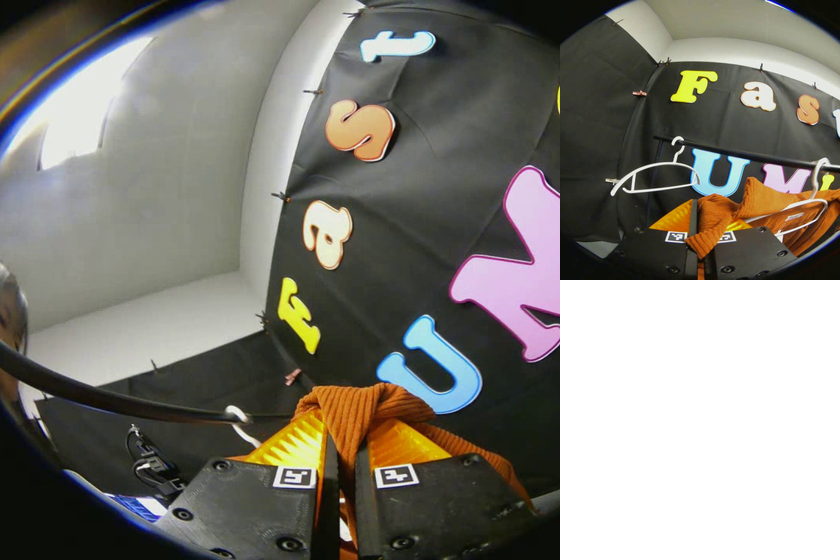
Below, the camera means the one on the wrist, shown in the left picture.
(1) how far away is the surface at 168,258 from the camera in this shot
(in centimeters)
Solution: approx. 230.2 cm
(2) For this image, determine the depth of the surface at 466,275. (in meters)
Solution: approx. 0.401 m
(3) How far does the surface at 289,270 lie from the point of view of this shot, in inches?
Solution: approx. 41.3 in
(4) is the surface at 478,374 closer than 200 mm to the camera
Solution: no
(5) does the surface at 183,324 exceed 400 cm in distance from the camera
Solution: no
